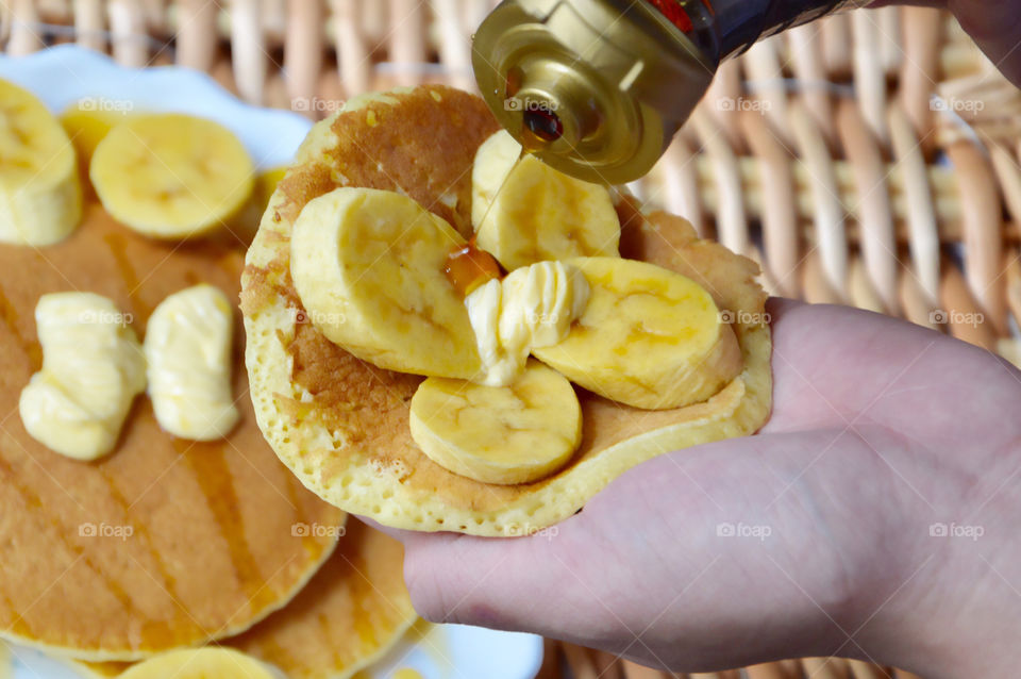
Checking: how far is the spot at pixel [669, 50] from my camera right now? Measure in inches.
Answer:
around 8.5 in
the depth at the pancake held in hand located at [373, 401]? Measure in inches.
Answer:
around 10.6 in
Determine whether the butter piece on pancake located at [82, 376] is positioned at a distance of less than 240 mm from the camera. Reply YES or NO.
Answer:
NO
